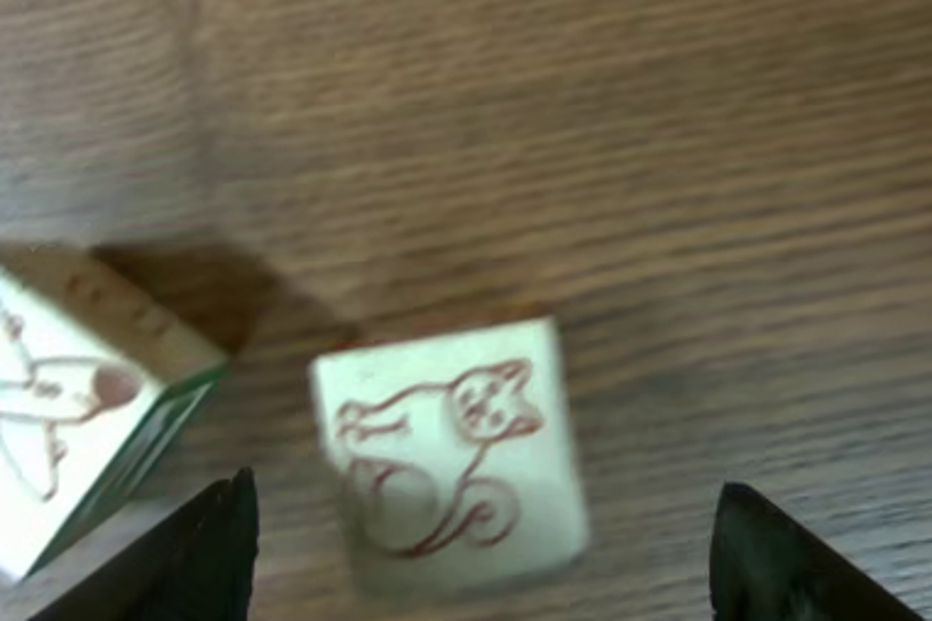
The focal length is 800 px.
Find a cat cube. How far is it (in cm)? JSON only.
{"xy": [446, 431], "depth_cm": 9.6}
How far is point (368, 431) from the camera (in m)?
0.096
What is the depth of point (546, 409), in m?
0.097
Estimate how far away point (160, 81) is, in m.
0.127
